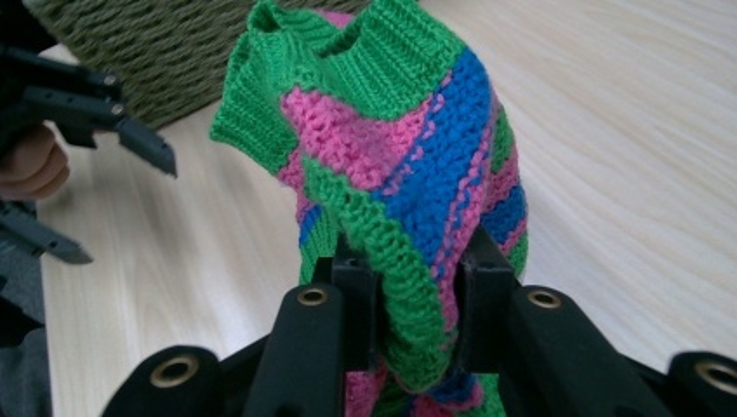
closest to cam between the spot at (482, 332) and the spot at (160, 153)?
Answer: The spot at (482, 332).
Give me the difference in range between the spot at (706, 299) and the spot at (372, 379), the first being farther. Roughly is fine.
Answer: 11 centimeters.
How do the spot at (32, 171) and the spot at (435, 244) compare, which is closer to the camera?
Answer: The spot at (435, 244).
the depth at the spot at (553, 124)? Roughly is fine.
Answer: 27 centimeters.
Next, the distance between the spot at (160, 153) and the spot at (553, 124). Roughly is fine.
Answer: 26 centimeters.
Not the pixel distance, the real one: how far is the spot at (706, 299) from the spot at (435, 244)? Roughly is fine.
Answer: 21 centimeters.
